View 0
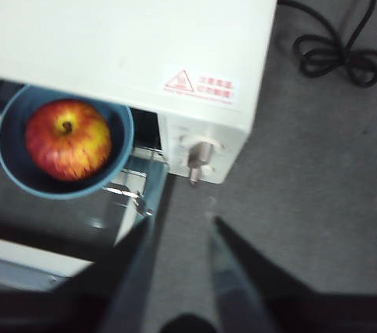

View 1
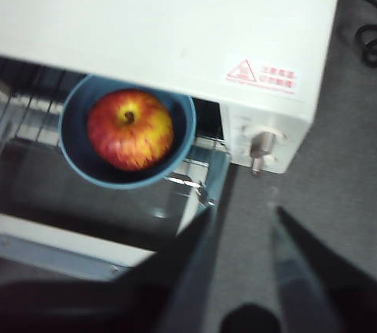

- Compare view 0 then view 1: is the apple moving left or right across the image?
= right
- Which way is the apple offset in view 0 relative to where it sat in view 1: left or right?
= left
